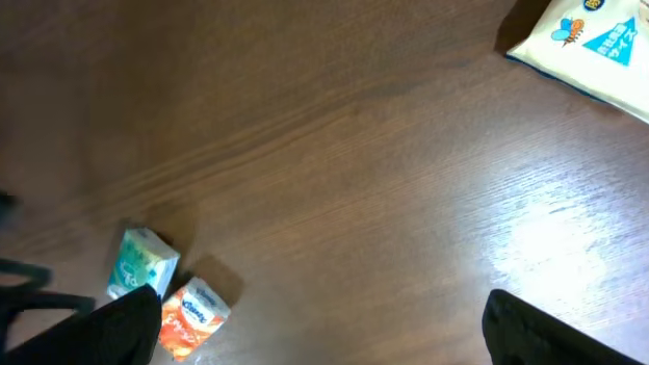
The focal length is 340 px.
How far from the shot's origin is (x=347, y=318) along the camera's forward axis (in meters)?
0.34

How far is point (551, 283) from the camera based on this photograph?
0.32m

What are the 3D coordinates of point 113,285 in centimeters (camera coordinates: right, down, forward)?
(-20.0, 9.8, 31.6)

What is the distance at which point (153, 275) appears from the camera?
29.9 cm

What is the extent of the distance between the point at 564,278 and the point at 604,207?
0.07 meters

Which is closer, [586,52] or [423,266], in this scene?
[586,52]

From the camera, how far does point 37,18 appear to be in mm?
286

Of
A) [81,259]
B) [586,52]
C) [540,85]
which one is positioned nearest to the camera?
[586,52]

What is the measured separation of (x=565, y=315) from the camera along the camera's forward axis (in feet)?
1.07

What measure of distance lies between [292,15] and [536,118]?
0.717ft

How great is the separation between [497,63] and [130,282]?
0.37m

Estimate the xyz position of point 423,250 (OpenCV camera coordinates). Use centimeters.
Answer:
(9.4, 6.4, 32.0)

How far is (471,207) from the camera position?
0.31 m

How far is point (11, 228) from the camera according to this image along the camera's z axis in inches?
13.51

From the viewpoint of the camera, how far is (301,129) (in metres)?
0.30

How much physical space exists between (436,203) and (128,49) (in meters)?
0.30

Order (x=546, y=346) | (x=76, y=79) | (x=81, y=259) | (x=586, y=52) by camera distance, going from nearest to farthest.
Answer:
(x=546, y=346)
(x=586, y=52)
(x=76, y=79)
(x=81, y=259)

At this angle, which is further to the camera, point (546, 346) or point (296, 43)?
point (296, 43)

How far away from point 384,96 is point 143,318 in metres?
0.25

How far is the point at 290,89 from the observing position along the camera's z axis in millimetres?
288

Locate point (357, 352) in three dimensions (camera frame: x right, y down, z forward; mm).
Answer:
(35, 179, 356)

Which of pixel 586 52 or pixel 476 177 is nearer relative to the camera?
pixel 586 52

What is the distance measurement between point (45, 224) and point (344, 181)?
1.016 ft
